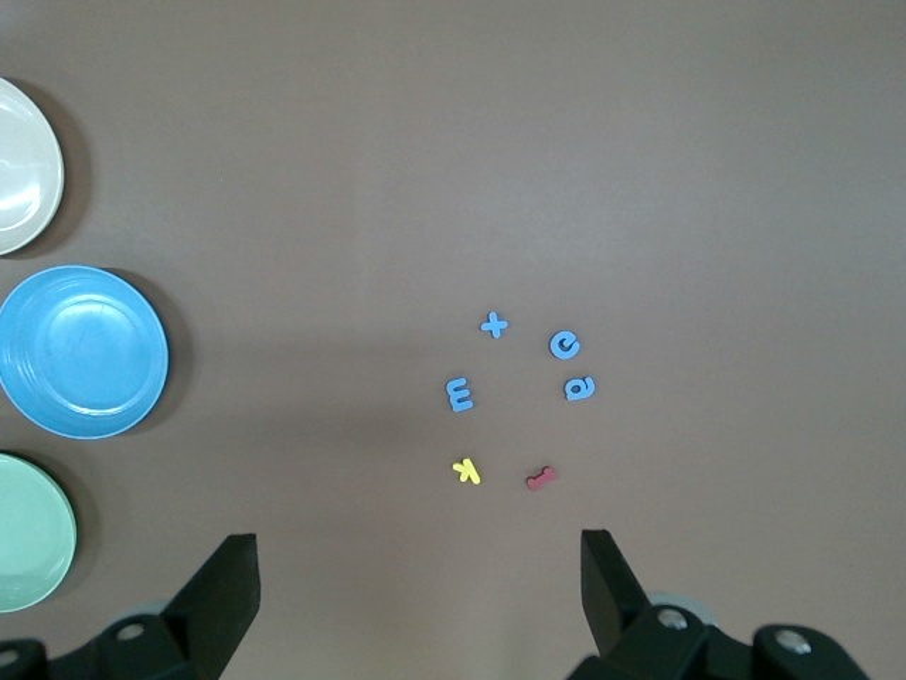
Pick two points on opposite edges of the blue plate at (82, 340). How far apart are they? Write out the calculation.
Real size ≈ 19.6 cm
Edges: (84, 267), (84, 438)
Apparent size = 438 − 267 = 171 px
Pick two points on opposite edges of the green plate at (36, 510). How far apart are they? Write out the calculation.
Real size ≈ 15.8 cm
Edges: (38, 469), (38, 601)
Apparent size = 601 − 469 = 132 px
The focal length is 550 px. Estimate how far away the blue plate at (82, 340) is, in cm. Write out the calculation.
Distance = focal length × real size ÷ apparent size = 550 × 19.6 ÷ 171 = 63.0 cm
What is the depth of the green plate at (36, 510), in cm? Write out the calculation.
Distance = focal length × real size ÷ apparent size = 550 × 15.8 ÷ 132 = 65.8 cm
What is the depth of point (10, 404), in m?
0.644
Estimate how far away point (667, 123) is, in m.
0.592
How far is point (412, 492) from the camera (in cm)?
64.9
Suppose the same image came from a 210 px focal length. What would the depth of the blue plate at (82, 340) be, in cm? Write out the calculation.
Distance = focal length × real size ÷ apparent size = 210 × 19.6 ÷ 171 = 24.1 cm
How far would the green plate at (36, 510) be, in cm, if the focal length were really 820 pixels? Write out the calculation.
Distance = focal length × real size ÷ apparent size = 820 × 15.8 ÷ 132 = 98.2 cm
